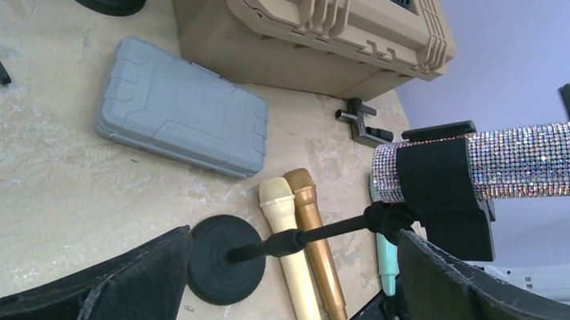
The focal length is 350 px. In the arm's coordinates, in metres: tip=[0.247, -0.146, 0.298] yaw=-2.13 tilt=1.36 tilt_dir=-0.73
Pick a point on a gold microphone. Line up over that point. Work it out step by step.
Gold microphone: at (299, 179)
Where the gripper would land: (119, 298)
Error right in the picture ≈ 0.188 m
Error up in the picture ≈ 0.177 m
Picture right, in the arm's axes = (cos(yaw), sin(yaw)) = (cos(-2.13), sin(-2.13)) = (-0.531, -0.848)
Picture up, in the arm's axes = (-sin(yaw), cos(yaw)) = (0.848, -0.531)
Move = error right × picture right + error up × picture up = 0.188 × (-0.531, -0.848) + 0.177 × (0.848, -0.531) = (0.050, -0.253) m
Goal = tip + move = (0.247, -0.146) + (0.050, -0.253) = (0.297, -0.399) m
Distance to move = √(0.050² + (-0.253)²) = 0.258 m
Lined up before the move (within 0.02 m)? 0.258 ≥ 0.02, so no
